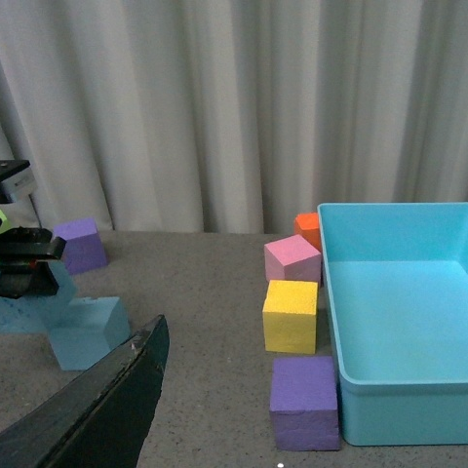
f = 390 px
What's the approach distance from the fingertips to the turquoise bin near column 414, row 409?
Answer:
5.2 in
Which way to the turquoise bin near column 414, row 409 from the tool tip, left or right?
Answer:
right
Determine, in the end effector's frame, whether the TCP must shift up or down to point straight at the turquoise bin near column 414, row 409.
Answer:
down
